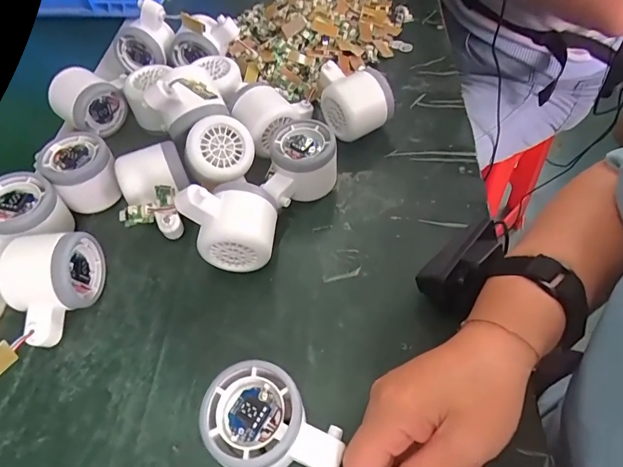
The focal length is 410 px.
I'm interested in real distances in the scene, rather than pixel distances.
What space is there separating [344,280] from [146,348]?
0.164 meters

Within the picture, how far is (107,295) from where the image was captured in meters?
0.347

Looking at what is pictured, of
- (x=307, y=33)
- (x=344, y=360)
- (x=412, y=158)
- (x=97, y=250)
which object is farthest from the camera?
(x=307, y=33)

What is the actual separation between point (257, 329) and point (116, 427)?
115 mm

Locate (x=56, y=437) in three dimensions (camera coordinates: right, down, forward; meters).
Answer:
(-0.174, 0.140, 0.283)

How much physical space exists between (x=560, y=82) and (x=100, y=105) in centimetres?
68.0

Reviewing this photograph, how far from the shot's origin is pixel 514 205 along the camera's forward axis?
3.820 ft

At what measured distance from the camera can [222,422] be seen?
0.240m

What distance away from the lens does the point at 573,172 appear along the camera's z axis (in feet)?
3.221

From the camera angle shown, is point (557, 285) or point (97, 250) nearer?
point (557, 285)

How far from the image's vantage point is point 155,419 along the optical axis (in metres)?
0.286

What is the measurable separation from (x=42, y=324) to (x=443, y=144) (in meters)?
0.384

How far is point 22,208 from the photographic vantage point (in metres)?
0.336

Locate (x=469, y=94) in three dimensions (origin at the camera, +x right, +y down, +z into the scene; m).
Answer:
(0.272, -0.238, 0.712)

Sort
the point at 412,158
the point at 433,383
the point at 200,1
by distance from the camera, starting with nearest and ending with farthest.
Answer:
the point at 433,383 → the point at 412,158 → the point at 200,1

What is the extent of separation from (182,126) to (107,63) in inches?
8.02

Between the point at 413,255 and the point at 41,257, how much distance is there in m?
0.294

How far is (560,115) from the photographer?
0.729 m

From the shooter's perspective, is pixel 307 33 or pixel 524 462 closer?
pixel 524 462

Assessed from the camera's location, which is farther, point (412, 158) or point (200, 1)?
point (200, 1)

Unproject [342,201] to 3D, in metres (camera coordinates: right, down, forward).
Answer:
(0.029, -0.030, 0.389)

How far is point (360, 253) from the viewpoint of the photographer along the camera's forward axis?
356mm

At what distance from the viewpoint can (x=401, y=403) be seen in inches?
8.75
